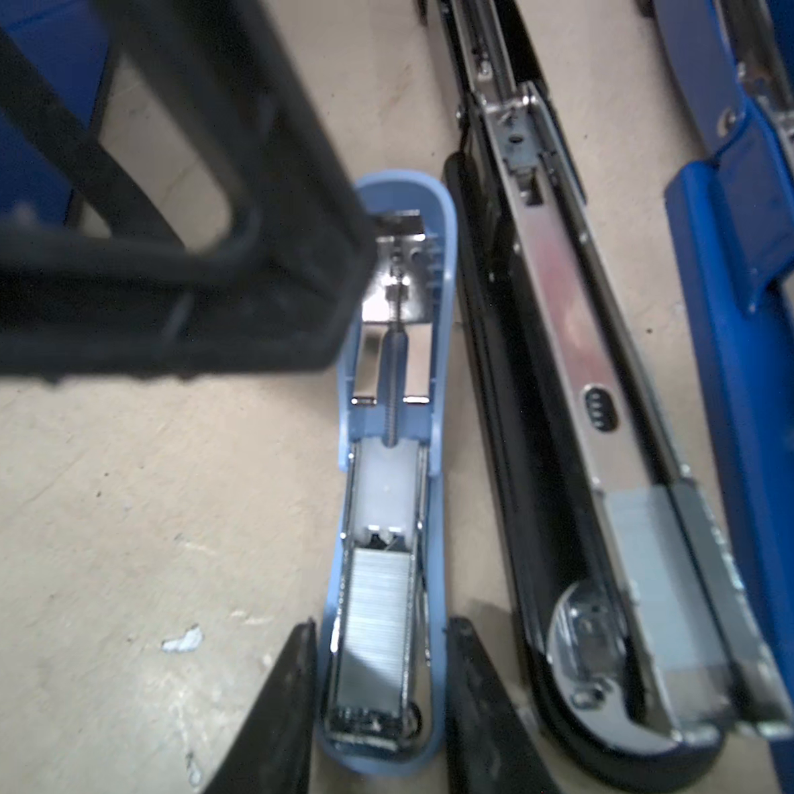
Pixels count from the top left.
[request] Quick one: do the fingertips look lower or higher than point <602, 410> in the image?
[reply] The fingertips are lower in the image.
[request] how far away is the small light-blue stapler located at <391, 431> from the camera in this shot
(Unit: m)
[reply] 0.099 m, roughly.
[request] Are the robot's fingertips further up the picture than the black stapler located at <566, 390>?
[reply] No.
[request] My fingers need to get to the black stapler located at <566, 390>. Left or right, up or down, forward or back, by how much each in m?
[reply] Move 0.037 m right, 0.049 m up and 0.016 m forward.
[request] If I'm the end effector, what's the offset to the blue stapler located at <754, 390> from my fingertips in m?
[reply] 0.085 m right, 0.043 m up and 0.029 m forward to get there.
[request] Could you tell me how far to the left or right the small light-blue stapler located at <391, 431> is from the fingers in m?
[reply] 0.004 m right.
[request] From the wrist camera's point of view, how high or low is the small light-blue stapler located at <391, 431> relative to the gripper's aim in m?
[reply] Target offset 0.036 m up.
